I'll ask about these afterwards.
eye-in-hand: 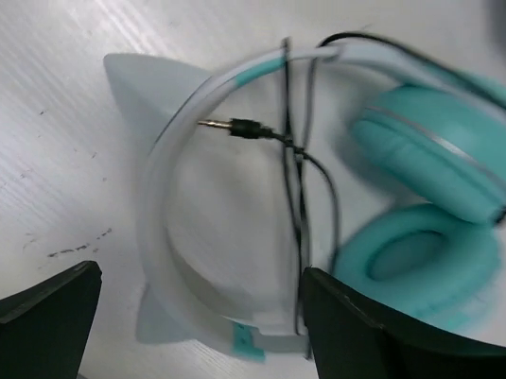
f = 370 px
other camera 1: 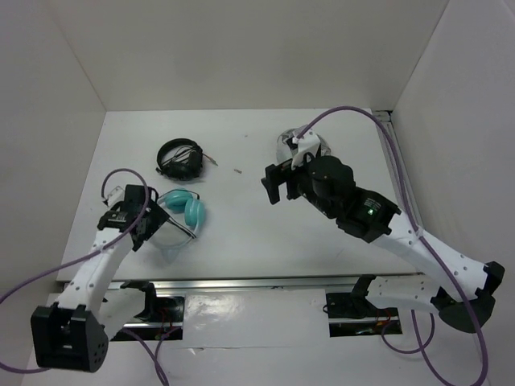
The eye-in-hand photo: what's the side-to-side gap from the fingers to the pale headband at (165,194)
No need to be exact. left 1 in
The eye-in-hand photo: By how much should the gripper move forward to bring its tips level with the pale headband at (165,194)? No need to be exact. 3 in
